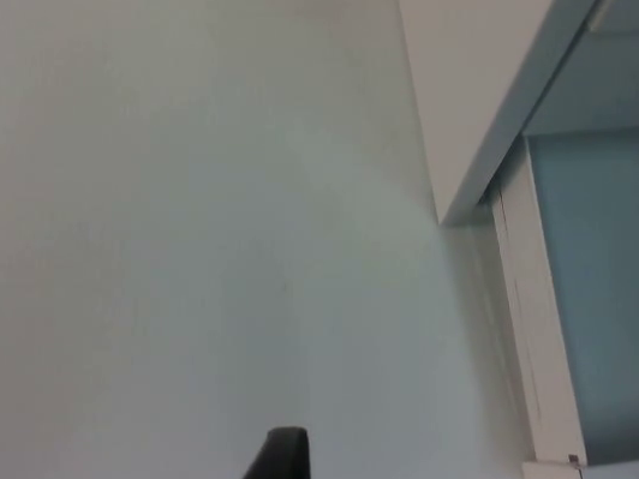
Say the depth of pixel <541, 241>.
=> roughly 36.1 centimetres
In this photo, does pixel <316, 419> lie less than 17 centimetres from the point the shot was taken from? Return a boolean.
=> false
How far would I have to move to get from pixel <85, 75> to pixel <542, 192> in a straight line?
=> roughly 28.4 centimetres
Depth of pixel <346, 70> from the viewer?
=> roughly 47.4 centimetres
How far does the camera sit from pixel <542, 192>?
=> roughly 36.4 centimetres
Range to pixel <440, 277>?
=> roughly 41.9 centimetres
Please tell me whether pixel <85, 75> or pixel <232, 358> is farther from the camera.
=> pixel <85, 75>
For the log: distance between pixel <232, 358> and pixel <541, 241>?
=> roughly 17.2 centimetres
